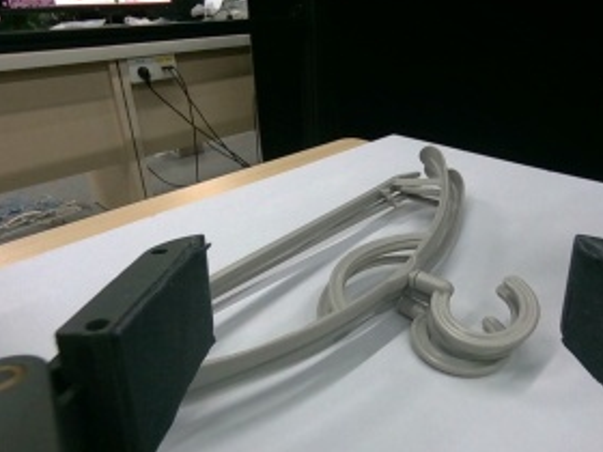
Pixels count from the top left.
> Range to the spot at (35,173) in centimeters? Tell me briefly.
The depth is 155.8 centimeters.
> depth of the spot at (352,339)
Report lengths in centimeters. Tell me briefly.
Depth: 31.0 centimeters.
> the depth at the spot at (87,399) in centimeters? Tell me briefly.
About 7.1 centimeters.
